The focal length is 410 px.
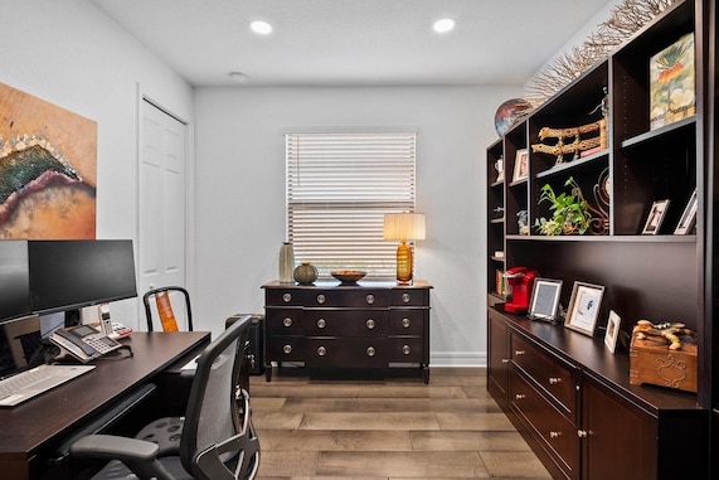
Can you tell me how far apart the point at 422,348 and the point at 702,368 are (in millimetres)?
2330

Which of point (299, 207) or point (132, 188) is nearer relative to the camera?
point (132, 188)

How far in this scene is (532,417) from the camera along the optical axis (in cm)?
239

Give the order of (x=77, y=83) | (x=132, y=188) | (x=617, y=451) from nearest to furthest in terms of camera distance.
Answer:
(x=617, y=451)
(x=77, y=83)
(x=132, y=188)

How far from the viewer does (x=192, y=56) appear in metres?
3.29

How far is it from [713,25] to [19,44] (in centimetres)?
289

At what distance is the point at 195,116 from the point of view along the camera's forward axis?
3998 mm

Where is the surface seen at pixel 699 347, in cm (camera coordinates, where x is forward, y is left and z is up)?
(132, -110, -35)

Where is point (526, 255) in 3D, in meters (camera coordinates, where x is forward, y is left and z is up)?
(3.02, -1.24, -0.11)

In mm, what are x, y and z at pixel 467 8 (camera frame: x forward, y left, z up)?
(2550, -684, 1465)

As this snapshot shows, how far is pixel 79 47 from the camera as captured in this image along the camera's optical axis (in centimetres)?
244

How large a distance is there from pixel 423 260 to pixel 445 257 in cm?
21

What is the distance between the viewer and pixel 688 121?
1355 millimetres

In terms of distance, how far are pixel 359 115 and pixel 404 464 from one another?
2968 mm

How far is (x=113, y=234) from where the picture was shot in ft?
9.10

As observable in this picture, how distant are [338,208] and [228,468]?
9.24 ft

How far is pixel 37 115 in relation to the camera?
2120 millimetres

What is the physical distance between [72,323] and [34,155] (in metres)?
0.89

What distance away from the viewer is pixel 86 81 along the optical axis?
8.20ft

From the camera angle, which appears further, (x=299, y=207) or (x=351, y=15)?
(x=299, y=207)

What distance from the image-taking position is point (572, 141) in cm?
250

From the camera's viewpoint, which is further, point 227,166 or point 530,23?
point 227,166

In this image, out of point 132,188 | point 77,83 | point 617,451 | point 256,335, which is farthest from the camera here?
point 256,335
